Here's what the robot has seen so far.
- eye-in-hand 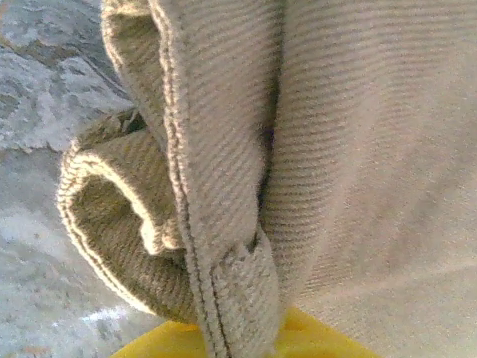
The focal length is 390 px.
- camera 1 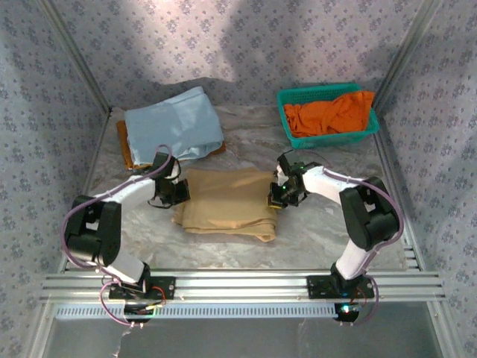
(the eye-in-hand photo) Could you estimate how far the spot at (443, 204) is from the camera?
123 mm

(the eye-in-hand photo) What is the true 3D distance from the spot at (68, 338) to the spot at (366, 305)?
89 mm

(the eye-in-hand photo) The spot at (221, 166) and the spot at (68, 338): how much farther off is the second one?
33 mm

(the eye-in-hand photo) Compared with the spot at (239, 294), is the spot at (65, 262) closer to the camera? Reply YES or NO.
NO

